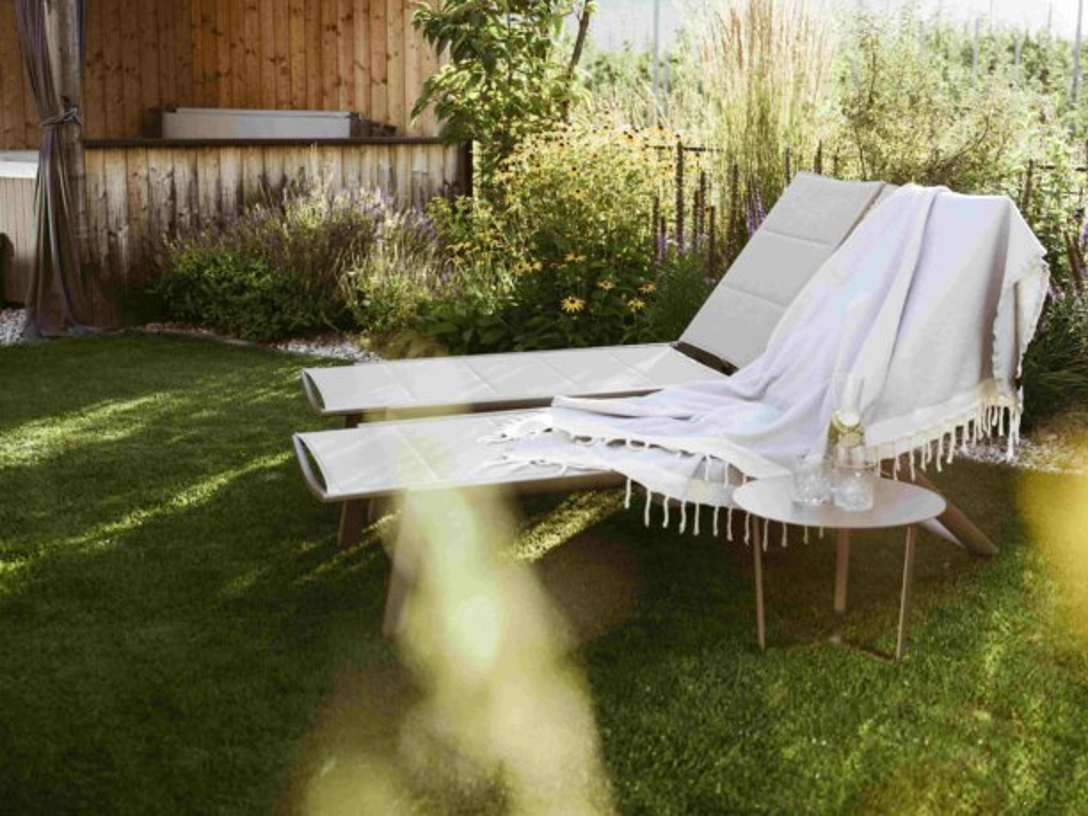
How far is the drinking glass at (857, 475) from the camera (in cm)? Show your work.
Edges: (858, 445), (851, 513)
Physical span ~ 14.2 cm
Span in pixels = sqrt((858 - 851)**2 + (513 - 445)**2) = 68 px
Focal length ~ 1300 px
Depth = focal length * physical span / span in pixels = 1300 * 14.2 / 68 = 271.5 cm
